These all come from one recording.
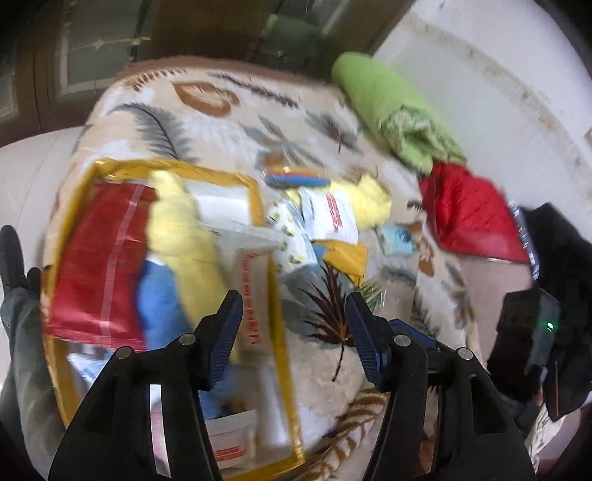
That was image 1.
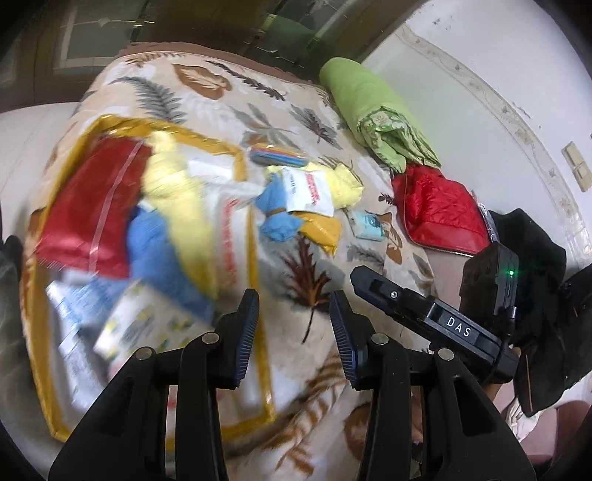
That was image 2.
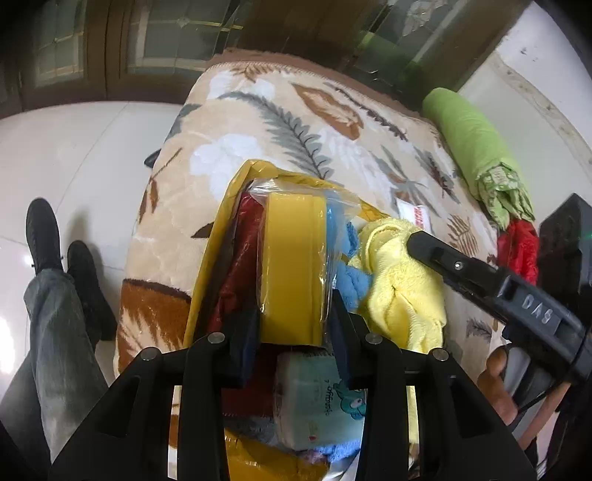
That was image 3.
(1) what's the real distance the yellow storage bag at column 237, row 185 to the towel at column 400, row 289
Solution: Roughly 12.6 cm.
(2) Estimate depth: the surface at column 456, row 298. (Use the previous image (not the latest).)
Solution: Roughly 42.7 cm.
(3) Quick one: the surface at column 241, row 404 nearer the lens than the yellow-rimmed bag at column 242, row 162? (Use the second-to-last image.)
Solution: Yes.
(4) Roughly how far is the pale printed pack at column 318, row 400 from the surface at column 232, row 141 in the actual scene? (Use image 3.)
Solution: Roughly 24.5 cm.
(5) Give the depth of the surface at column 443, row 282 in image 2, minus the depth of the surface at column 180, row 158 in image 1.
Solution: 21.2 cm.
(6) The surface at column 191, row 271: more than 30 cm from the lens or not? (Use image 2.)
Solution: No.
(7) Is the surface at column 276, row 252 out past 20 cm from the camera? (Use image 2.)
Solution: Yes.
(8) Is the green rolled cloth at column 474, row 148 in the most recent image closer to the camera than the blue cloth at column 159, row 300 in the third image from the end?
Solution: No.
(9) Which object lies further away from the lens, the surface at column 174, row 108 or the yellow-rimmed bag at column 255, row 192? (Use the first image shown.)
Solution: The surface at column 174, row 108.
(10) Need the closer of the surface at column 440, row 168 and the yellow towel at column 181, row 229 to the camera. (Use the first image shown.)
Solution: The yellow towel at column 181, row 229.
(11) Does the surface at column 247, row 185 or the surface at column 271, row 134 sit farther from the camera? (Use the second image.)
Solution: The surface at column 271, row 134.
